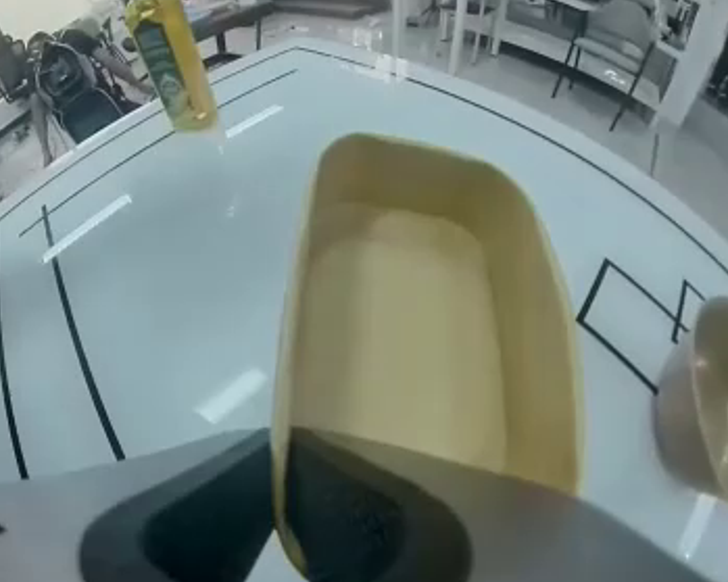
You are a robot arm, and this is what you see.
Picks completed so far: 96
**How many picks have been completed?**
96 picks

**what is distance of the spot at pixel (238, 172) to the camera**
24.7 centimeters.

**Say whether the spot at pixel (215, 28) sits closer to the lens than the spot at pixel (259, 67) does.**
No.

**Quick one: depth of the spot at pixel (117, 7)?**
219.3 centimeters.

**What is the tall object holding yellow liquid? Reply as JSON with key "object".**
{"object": "bottle"}

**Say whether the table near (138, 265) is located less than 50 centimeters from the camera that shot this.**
Yes.

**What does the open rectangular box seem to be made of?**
Probably plastic

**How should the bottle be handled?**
Grip it firmly and keep it upright

